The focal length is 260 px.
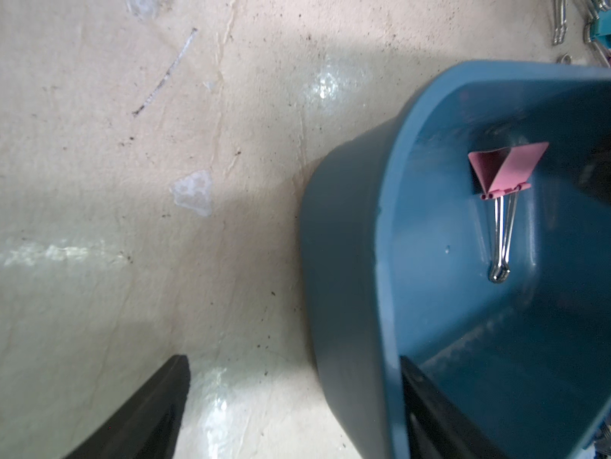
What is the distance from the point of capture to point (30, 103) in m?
0.08

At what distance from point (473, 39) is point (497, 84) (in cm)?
12.5

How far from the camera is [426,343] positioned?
0.539ft

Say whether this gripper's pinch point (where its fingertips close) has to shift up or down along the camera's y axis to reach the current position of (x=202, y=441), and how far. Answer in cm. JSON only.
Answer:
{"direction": "down", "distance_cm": 3.3}

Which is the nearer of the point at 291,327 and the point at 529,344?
the point at 291,327

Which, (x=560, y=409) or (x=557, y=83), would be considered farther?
(x=560, y=409)

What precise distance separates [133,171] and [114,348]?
6.0cm

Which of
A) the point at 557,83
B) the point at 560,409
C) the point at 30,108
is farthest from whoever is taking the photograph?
the point at 560,409

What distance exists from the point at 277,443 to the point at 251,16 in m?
0.18

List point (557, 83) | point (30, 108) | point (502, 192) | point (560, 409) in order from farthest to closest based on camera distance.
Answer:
1. point (502, 192)
2. point (560, 409)
3. point (557, 83)
4. point (30, 108)

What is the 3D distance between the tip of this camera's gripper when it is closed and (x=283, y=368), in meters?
0.03

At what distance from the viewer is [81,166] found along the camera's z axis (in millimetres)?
84

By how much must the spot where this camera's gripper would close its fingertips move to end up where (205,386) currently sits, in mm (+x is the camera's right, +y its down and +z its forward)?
(-38, 12, 9)

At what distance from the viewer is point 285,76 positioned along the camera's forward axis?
115 mm

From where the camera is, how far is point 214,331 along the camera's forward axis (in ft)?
0.35

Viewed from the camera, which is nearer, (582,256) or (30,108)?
(30,108)

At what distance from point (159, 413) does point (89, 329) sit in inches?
1.50

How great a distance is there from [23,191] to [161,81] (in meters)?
0.06

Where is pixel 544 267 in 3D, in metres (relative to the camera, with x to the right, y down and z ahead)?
(0.198, 0.029, 0.221)

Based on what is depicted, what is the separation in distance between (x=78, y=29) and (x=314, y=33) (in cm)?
9.3

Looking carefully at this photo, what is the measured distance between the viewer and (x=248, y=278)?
0.11m

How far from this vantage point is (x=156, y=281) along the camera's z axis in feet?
0.31

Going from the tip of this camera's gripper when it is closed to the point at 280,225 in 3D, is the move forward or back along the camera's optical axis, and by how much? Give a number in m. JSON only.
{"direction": "forward", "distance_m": 0.021}

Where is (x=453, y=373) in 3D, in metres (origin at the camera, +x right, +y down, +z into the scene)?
(0.091, 0.083, 0.162)

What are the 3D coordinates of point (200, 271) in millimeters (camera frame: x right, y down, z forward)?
(-43, 16, 102)

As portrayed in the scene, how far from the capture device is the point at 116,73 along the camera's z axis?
87 millimetres

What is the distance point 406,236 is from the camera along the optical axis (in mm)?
151
